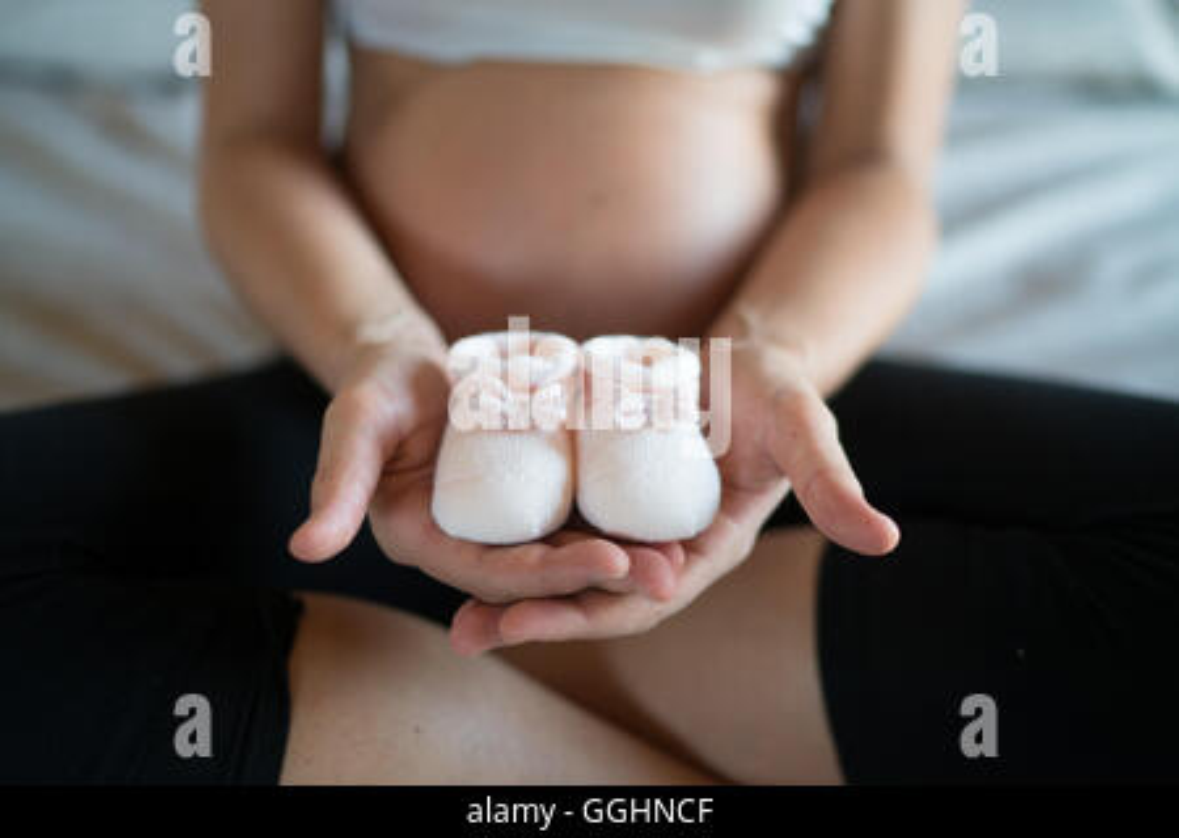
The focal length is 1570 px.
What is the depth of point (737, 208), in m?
0.811
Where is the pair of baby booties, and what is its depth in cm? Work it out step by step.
Pixel: (572, 438)
Edge pixels: (444, 436), (706, 443)
Span in the image = sqrt((706 - 444)^2 + (443 - 436)^2) = 262 px
Physical span: about 10.5 cm
Depth = focal length * physical span / span in the image = 1570 * 10.5 / 262 = 62.9 cm
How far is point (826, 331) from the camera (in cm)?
73.9
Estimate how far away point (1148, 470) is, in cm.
72.8
